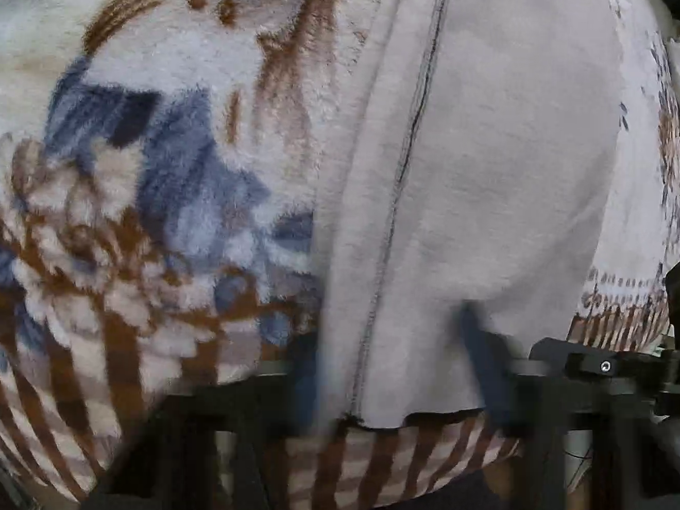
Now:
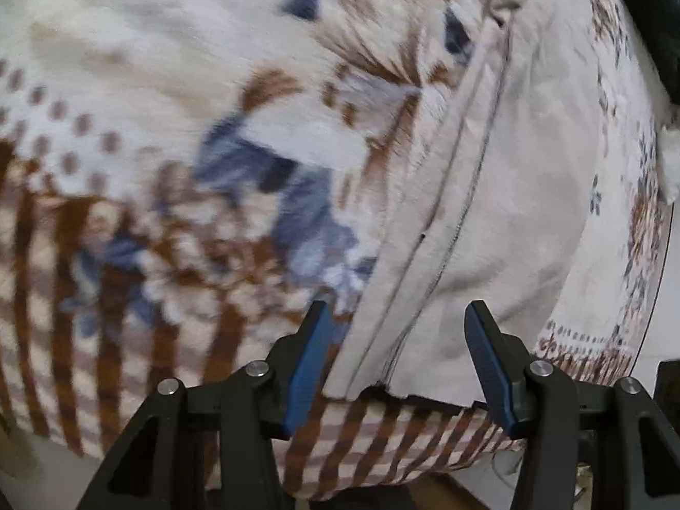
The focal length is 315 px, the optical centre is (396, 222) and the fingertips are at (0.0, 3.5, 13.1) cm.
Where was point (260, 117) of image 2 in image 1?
[107, 50]
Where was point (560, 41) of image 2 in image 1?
out of view
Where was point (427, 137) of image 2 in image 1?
[360, 23]
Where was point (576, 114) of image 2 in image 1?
out of view
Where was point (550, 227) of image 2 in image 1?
[575, 132]
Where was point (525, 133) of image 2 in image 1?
[505, 2]
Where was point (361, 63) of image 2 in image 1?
out of view
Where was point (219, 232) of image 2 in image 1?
[74, 216]
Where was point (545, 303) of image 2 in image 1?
[582, 247]
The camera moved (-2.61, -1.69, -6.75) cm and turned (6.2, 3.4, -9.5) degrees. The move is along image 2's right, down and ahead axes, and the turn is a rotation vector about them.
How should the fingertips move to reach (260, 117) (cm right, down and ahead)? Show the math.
In image 1: (107, 50)
Lens distortion: too large to triangulate
Depth by eye ~ 12.6 cm
Right of the camera ~ -6.0 cm
Down from the camera ~ -4.7 cm
From the fingertips = (right, down, depth) - fingertips = (-6.0, -4.7, 12.6) - (0.0, 3.5, 13.1) = (-6.0, -8.2, -0.5) cm
Is that point where the fingertips would close? no
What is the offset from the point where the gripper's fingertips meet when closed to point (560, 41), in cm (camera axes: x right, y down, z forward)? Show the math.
In image 1: out of view, so can't triangulate
Depth by eye ~ 20.1 cm
Right of the camera ~ 13.5 cm
Down from the camera ~ -14.8 cm
From the fingertips = (right, down, depth) - fingertips = (13.5, -14.8, 20.1) - (0.0, 3.5, 13.1) = (13.5, -18.3, 7.0) cm
Is that point where the fingertips would close? no
